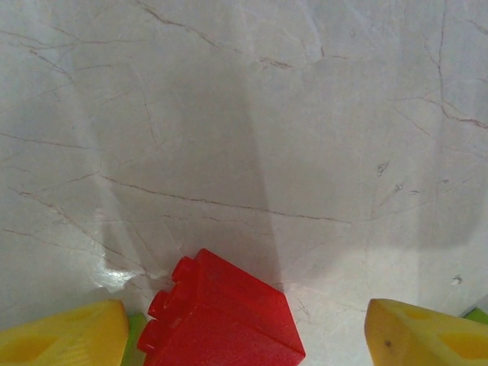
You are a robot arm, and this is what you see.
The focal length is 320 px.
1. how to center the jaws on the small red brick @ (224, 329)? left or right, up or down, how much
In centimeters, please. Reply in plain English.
The horizontal and vertical correction to target the small red brick @ (224, 329) is 0.6 centimeters to the left and 0.1 centimeters down.
